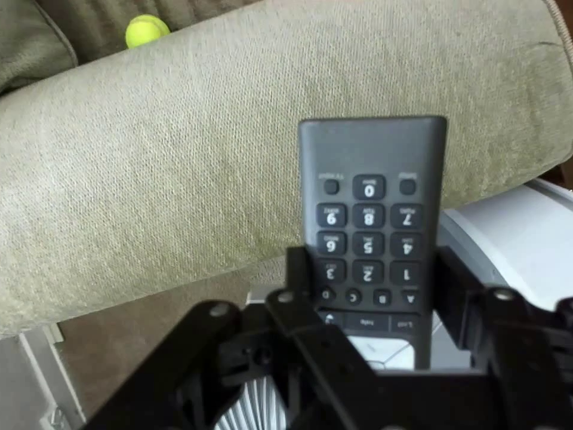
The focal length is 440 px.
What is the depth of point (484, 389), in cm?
9.1
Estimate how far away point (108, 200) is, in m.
0.42
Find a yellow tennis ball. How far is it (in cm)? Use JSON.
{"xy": [148, 28], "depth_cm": 58.3}
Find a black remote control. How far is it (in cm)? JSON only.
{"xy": [371, 157], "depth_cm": 14.8}
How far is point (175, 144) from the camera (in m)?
0.41
